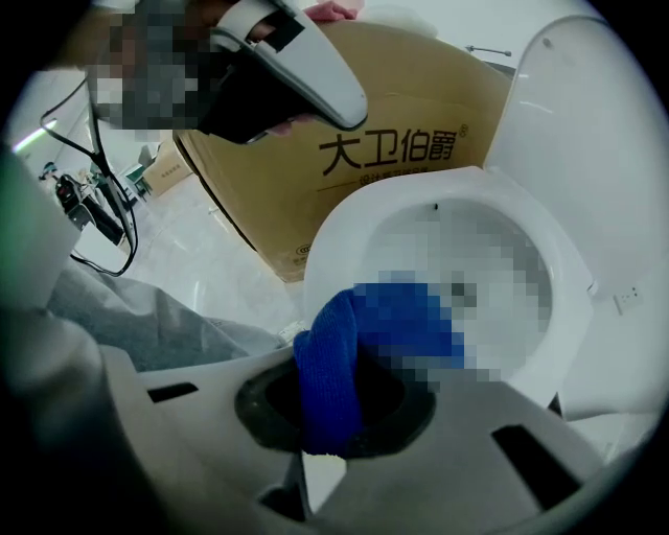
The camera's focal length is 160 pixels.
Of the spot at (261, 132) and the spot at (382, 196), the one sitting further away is the spot at (382, 196).
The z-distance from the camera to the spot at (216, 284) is sixty-seven centimetres.
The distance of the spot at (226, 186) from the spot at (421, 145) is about forty-three centimetres.
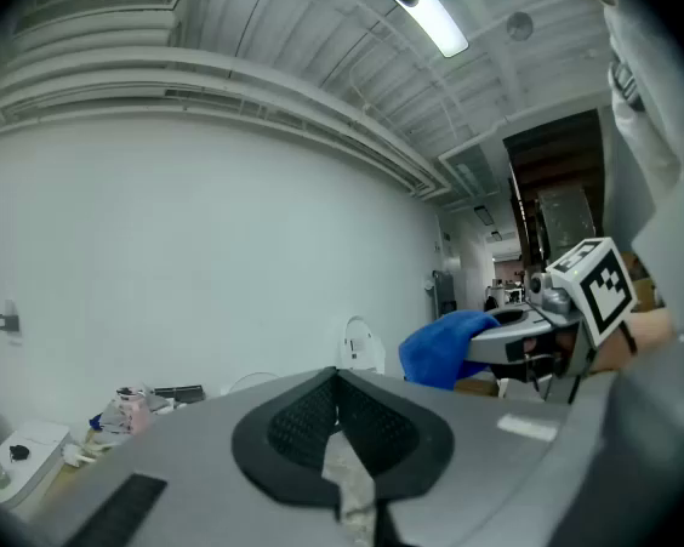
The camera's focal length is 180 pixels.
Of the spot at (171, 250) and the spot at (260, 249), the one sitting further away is the spot at (260, 249).
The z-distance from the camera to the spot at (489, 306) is four hundred sixty-two centimetres.
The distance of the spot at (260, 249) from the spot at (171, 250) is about fifty-six centimetres.
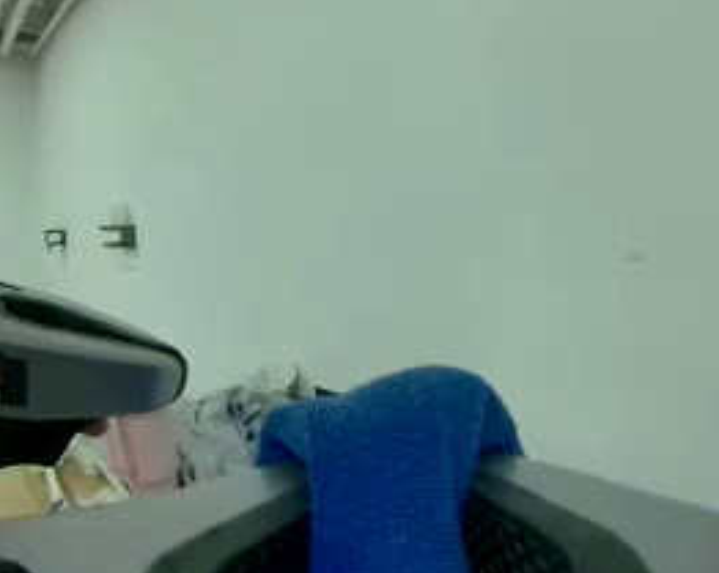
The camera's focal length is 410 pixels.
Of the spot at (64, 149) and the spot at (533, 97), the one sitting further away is the spot at (64, 149).
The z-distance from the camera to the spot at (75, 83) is two hundred ten centimetres.
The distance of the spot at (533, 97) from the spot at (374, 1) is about forty-four centimetres.
